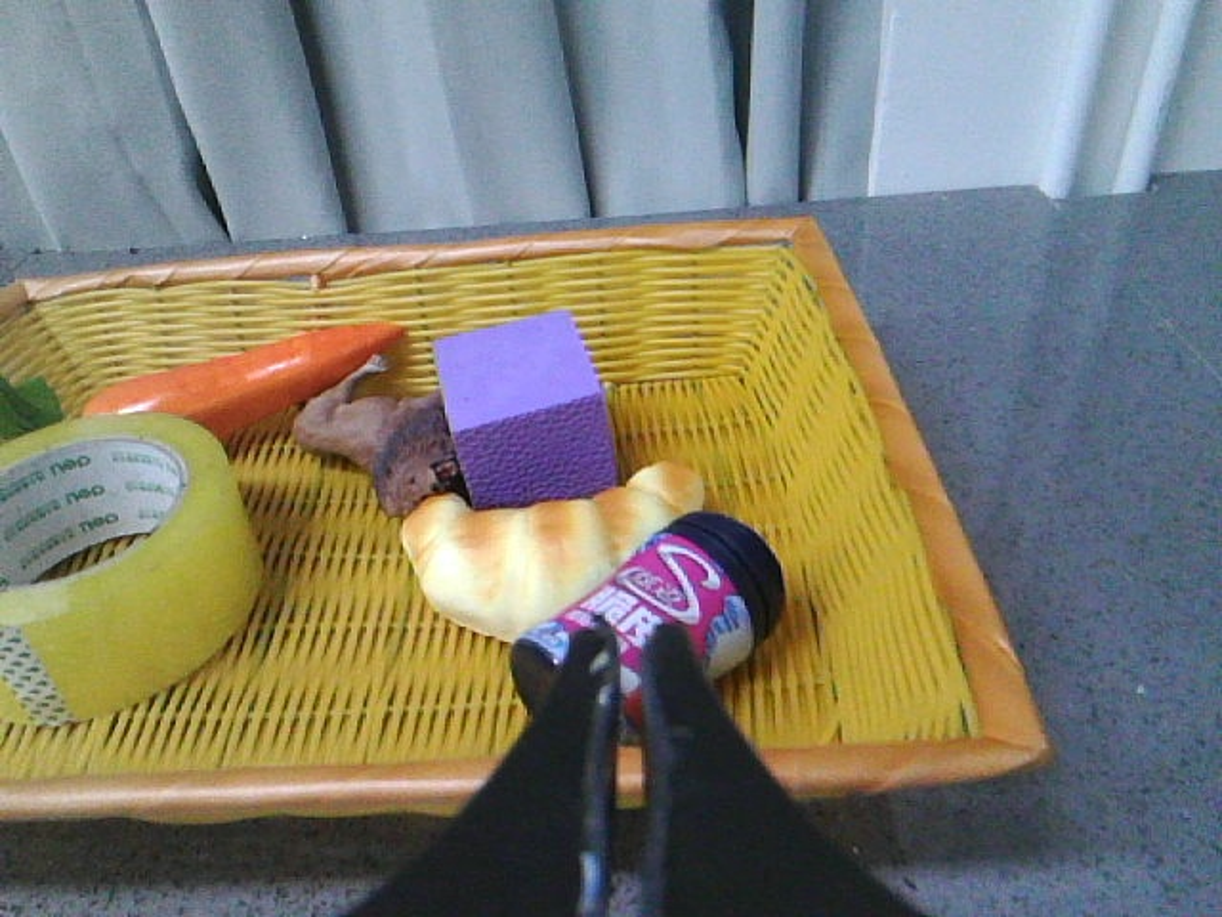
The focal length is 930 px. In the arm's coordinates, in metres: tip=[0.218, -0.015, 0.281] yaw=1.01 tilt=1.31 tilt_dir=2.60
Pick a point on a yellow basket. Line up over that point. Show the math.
Yellow basket: at (354, 702)
Where the gripper would land: below the image
Gap right in the image ≈ -0.104 m
Gap up in the image ≈ 0.133 m
Image right, in the arm's axes = (cos(yaw), sin(yaw)) = (cos(1.01), sin(1.01)) = (0.532, 0.847)
Image up, in the arm's axes = (-sin(yaw), cos(yaw)) = (-0.847, 0.532)
Move = gap right × image right + gap up × image up = -0.104 × (0.532, 0.847) + 0.133 × (-0.847, 0.532) = (-0.168, -0.017) m
New position = tip + move = (0.218, -0.015) + (-0.168, -0.017) = (0.050, -0.032) m
Length of the move = √((-0.168)² + (-0.017)²) = 0.169 m
Already lined up (within 0.02 m)? 0.169 ≥ 0.02, so no
